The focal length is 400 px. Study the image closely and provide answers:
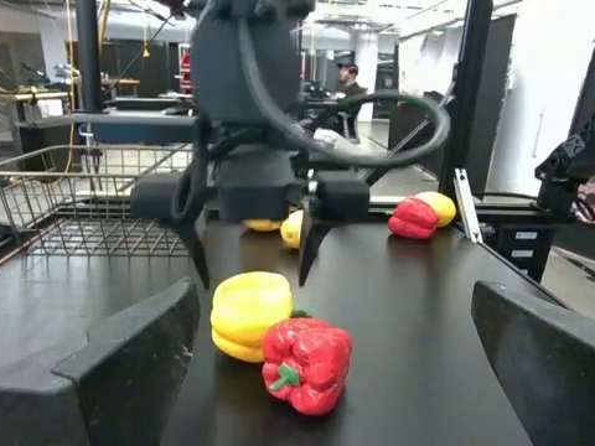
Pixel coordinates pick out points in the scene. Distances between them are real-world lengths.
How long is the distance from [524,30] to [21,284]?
4023 millimetres

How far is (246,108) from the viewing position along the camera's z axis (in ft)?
0.73

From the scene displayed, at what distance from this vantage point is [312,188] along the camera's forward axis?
12.91 inches

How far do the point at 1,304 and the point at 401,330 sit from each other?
427 mm

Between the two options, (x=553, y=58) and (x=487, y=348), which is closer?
(x=487, y=348)

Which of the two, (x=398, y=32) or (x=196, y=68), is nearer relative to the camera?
(x=196, y=68)

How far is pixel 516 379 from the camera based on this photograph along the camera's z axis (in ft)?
0.29

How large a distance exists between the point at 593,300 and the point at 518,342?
9.198 ft

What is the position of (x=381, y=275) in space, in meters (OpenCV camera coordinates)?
(0.113, 0.071, 0.543)

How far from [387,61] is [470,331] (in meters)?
4.56

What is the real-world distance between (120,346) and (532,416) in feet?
0.27

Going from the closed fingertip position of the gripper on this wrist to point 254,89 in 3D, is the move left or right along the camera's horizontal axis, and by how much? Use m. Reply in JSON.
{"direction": "left", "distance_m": 0.034}

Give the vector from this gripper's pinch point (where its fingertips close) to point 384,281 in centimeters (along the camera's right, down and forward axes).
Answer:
(10.4, 5.7, 41.8)

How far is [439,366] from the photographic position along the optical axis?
372 millimetres

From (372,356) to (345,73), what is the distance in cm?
429.8

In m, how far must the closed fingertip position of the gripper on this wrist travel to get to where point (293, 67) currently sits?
0.16

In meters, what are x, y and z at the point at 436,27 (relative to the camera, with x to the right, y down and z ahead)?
(1.425, -1.996, 4.080)

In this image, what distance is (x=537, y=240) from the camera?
796 millimetres

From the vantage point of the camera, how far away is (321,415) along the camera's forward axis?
0.31 meters

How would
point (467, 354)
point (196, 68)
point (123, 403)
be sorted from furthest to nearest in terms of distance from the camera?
1. point (467, 354)
2. point (196, 68)
3. point (123, 403)

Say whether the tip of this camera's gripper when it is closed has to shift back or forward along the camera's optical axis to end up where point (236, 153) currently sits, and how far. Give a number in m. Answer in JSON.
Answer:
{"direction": "forward", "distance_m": 0.161}

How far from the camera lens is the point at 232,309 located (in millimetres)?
348

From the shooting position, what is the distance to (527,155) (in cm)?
340.2

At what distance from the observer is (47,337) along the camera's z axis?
378 mm

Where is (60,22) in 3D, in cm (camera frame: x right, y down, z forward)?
(-259.7, -219.0, 439.9)

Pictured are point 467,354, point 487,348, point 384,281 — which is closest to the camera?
point 487,348
